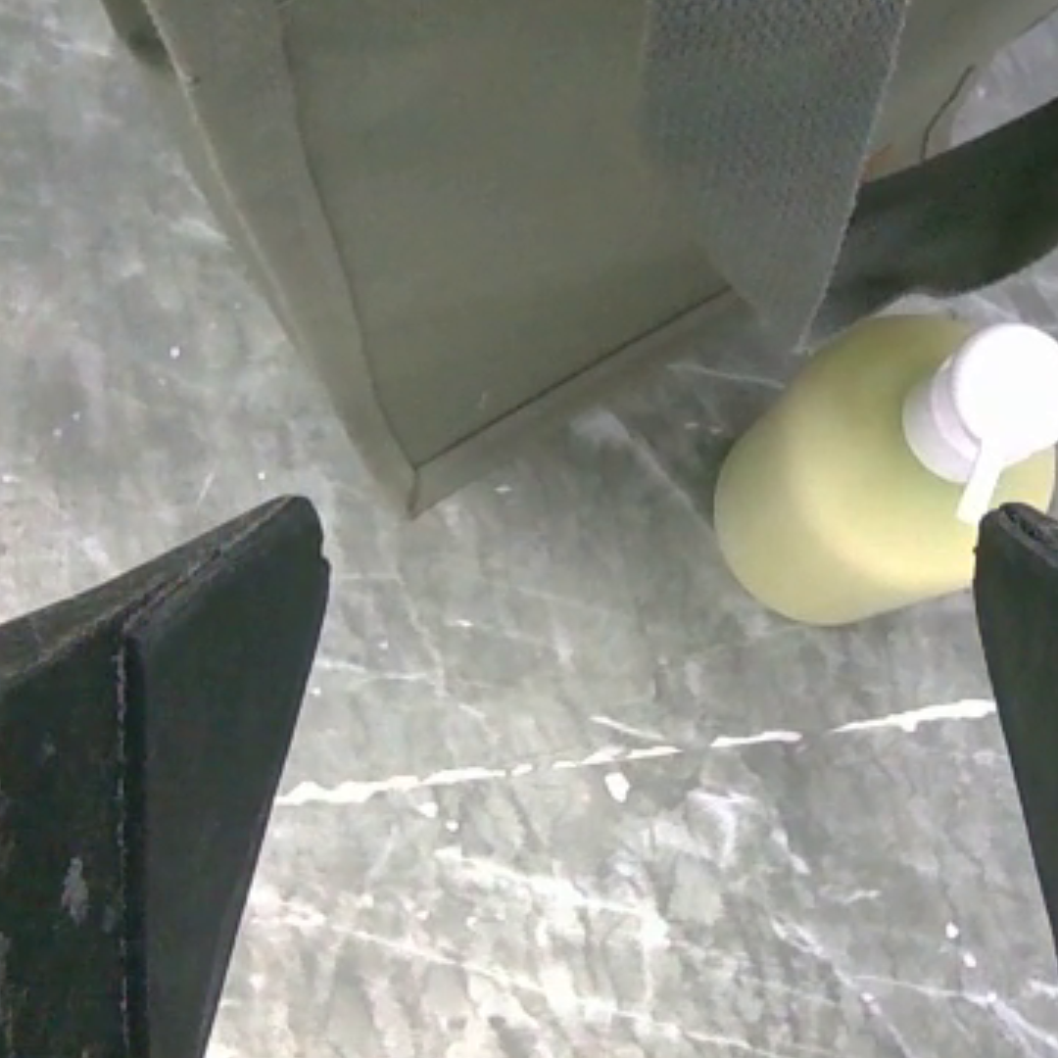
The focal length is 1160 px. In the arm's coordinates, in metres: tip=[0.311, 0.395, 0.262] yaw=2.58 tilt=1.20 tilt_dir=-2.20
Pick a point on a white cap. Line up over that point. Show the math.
White cap: at (1000, 404)
Where the gripper would land: (551, 661)
Offset right in the picture ≈ 0.087 m
Offset up in the picture ≈ 0.045 m
Picture right, in the arm's axes = (cos(yaw), sin(yaw)) = (cos(2.58), sin(2.58)) = (-0.846, 0.533)
Picture up, in the arm's axes = (-sin(yaw), cos(yaw)) = (-0.533, -0.846)
Move = offset right * picture right + offset up * picture up = 0.087 * (-0.846, 0.533) + 0.045 * (-0.533, -0.846) = (-0.098, 0.008) m
Goal = tip + move = (0.311, 0.395) + (-0.098, 0.008) = (0.213, 0.403) m
Length of the move = sqrt((-0.098)^2 + 0.008^2) = 0.098 m
Lined up already (within 0.02 m)? 0.098 >= 0.02, so no
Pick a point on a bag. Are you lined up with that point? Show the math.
Bag: at (548, 89)
Where the gripper would land: (551, 661)
Offset right in the picture ≈ -0.017 m
Offset up in the picture ≈ 0.076 m
Picture right, in the arm's axes = (cos(yaw), sin(yaw)) = (cos(2.58), sin(2.58)) = (-0.846, 0.533)
Picture up, in the arm's axes = (-sin(yaw), cos(yaw)) = (-0.533, -0.846)
Move = offset right * picture right + offset up * picture up = -0.017 * (-0.846, 0.533) + 0.076 * (-0.533, -0.846) = (-0.026, -0.073) m
Goal = tip + move = (0.311, 0.395) + (-0.026, -0.073) = (0.285, 0.322) m
Length of the move = sqrt((-0.026)^2 + (-0.073)^2) = 0.077 m
Lined up (within 0.02 m)? 0.077 >= 0.02, so no
